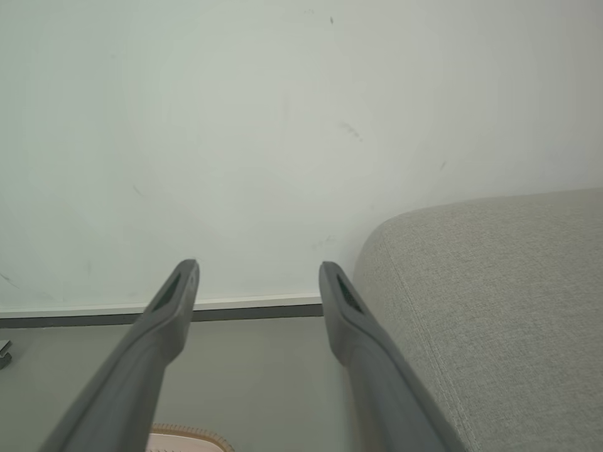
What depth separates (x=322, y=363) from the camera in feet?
2.111

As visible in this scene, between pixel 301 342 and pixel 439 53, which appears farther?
pixel 301 342

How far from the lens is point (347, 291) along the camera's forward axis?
0.317 ft

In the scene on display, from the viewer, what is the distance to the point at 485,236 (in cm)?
37.0

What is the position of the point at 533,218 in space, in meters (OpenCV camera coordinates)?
(0.266, -0.008, 0.381)

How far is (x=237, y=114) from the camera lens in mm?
543

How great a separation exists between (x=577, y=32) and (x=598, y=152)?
0.208 m

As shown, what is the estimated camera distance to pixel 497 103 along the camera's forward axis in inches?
21.29

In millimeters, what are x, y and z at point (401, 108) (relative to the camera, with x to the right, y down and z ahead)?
(162, -193, 543)

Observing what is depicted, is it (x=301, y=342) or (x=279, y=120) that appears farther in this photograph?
(x=301, y=342)

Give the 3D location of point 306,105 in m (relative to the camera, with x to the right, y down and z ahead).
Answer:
(0.007, -0.202, 0.539)

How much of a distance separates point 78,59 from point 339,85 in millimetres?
444

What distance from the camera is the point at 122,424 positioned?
2.08 inches

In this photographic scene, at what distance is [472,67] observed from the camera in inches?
20.29

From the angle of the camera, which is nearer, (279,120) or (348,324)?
(348,324)

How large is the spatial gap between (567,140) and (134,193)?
2.626ft

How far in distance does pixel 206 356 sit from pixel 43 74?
649 millimetres

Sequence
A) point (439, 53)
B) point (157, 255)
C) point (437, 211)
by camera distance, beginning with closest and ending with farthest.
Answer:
point (437, 211), point (439, 53), point (157, 255)

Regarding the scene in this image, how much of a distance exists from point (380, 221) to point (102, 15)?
603mm

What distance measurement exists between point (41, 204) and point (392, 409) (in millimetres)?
821

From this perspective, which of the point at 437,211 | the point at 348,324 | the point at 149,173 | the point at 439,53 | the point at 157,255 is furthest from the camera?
the point at 157,255

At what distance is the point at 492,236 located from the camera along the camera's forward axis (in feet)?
1.197

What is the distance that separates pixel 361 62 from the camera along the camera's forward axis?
511mm
